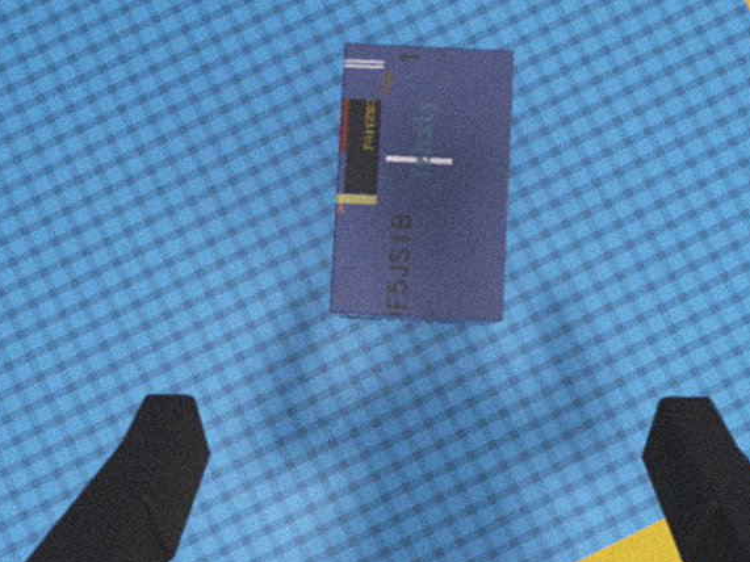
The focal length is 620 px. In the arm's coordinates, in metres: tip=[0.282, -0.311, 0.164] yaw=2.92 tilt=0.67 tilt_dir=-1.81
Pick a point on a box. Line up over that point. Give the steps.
Box: pixel (422, 184)
Going straight down, the gripper lands at: (415, 382)
Gap right in the picture ≈ 0.002 m
Gap up in the picture ≈ 0.063 m
Picture right, in the arm's axes = (cos(yaw), sin(yaw)) = (cos(2.92), sin(2.92)) = (-0.976, 0.220)
Picture up, in the arm's axes = (-sin(yaw), cos(yaw)) = (-0.220, -0.976)
Move = gap right · picture right + gap up · picture up = 0.002 · (-0.976, 0.220) + 0.063 · (-0.220, -0.976) = (-0.016, -0.061) m
Target = tip + move = (0.282, -0.311) + (-0.016, -0.061) = (0.266, -0.372) m
Length of the move = √((-0.016)² + (-0.061)²) = 0.063 m
Lined up before the move (within 0.02 m)? 0.063 ≥ 0.02, so no
